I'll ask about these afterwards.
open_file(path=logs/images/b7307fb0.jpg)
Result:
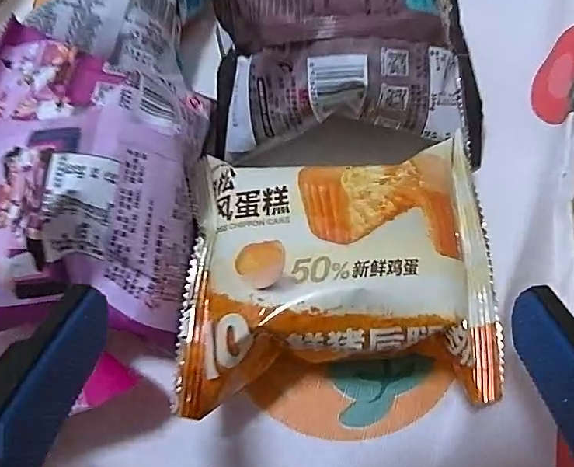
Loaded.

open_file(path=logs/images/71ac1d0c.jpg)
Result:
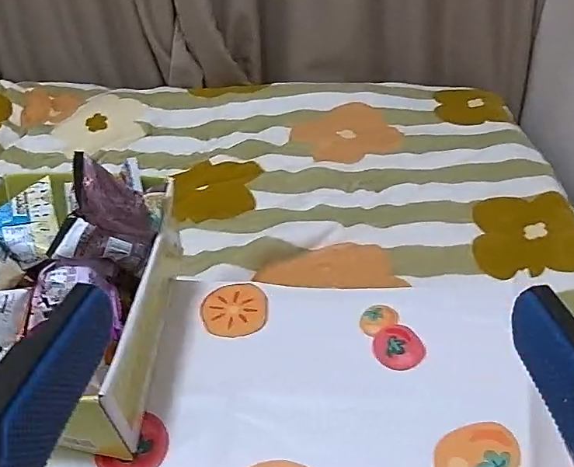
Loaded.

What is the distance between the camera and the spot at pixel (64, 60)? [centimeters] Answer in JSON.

{"estimate_cm": 149.8}

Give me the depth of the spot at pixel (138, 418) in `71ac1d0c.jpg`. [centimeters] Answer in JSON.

{"estimate_cm": 42.8}

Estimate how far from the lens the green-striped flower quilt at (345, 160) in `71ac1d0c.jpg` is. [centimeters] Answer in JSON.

{"estimate_cm": 111.2}

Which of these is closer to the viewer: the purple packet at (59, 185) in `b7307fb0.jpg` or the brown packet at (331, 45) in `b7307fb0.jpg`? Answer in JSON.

{"estimate": "purple packet"}

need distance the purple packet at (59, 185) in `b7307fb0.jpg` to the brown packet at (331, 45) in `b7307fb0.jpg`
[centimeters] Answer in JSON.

{"estimate_cm": 11.1}

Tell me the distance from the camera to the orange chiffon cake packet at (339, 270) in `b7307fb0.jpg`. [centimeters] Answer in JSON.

{"estimate_cm": 14.1}

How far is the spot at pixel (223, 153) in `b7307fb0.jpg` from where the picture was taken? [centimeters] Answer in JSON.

{"estimate_cm": 21.5}

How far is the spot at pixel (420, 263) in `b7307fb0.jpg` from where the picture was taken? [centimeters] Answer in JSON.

{"estimate_cm": 14.0}

